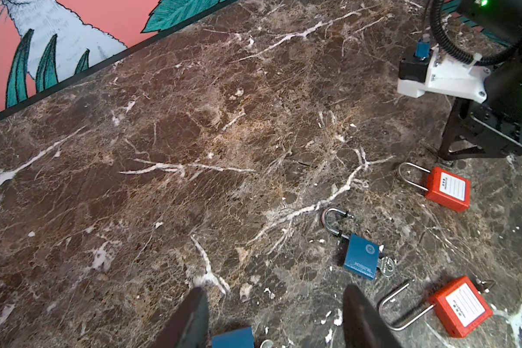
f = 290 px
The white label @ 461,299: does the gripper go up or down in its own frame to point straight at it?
down
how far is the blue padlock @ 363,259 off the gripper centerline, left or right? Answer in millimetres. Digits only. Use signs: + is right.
104
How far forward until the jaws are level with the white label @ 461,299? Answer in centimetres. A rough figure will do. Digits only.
13
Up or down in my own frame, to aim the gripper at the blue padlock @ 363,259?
down
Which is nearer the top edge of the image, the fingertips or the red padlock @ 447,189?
the red padlock @ 447,189
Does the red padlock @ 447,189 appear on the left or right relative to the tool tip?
right
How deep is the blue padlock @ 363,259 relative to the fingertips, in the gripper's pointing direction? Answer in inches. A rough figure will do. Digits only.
7
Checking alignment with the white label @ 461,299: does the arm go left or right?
right
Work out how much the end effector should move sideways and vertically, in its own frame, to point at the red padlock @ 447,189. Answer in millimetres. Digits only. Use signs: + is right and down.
(225, 135)
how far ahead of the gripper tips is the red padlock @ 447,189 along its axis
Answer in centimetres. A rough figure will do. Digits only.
24
